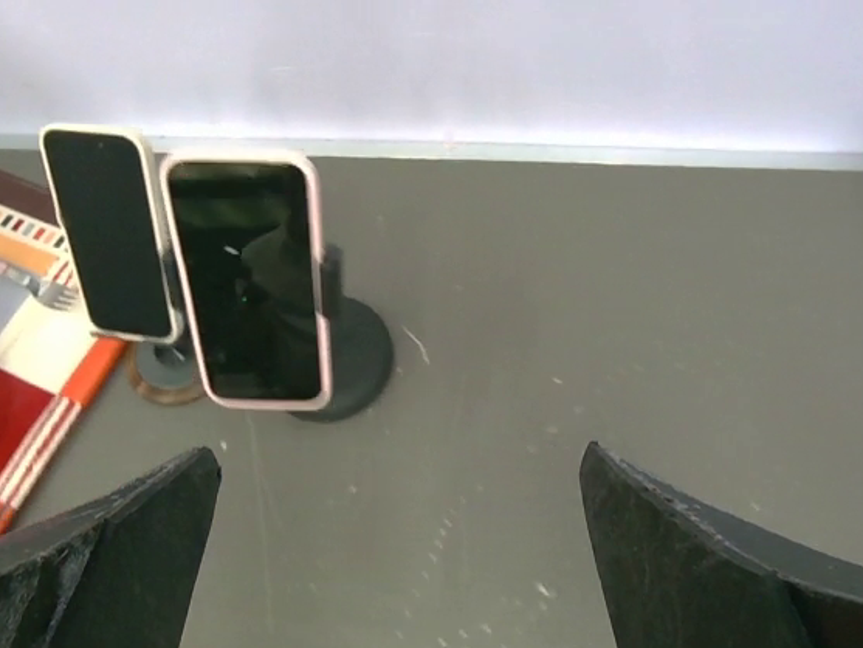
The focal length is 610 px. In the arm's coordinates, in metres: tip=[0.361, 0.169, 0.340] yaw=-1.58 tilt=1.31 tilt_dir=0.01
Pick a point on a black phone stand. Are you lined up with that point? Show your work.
Black phone stand: at (361, 344)
Going straight down, the gripper lands at: (438, 592)
Error right in the picture ≈ -0.061 m
Error up in the picture ≈ 0.193 m
Picture right, in the arm's axes = (cos(yaw), sin(yaw)) = (cos(-1.58), sin(-1.58)) = (-0.009, -1.000)
Picture up, in the arm's axes = (-sin(yaw), cos(yaw)) = (1.000, -0.009)
Move = error right * picture right + error up * picture up = -0.061 * (-0.009, -1.000) + 0.193 * (1.000, -0.009) = (0.194, 0.059) m
Goal = tip + move = (0.361, 0.169) + (0.194, 0.059) = (0.555, 0.228) m
Distance to move = sqrt(0.194^2 + 0.059^2) = 0.203 m
Lined up (within 0.02 m)? 0.203 >= 0.02, so no
